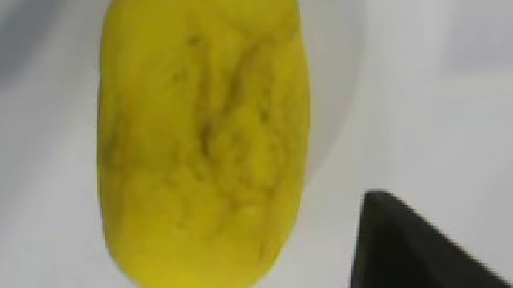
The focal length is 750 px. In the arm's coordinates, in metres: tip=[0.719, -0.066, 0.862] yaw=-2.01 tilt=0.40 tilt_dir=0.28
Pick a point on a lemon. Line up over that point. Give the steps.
Lemon: pixel (202, 123)
Going straight down, the gripper lands at: (174, 214)
Gap right in the image ≈ 0.005 m
Gap up in the image ≈ 0.018 m
Image right, in the arm's axes = (cos(yaw), sin(yaw)) = (cos(-2.01), sin(-2.01)) = (-0.425, -0.905)
Image up, in the arm's axes = (-sin(yaw), cos(yaw)) = (0.905, -0.425)
Move = gap right × image right + gap up × image up = 0.005 × (-0.425, -0.905) + 0.018 × (0.905, -0.425) = (0.014, -0.012) m
Target = tip + move = (0.719, -0.066) + (0.014, -0.012) = (0.733, -0.078) m
Length of the move = √(0.014² + (-0.012)²) = 0.018 m
Lined up already (within 0.02 m)? 0.018 < 0.02, so yes
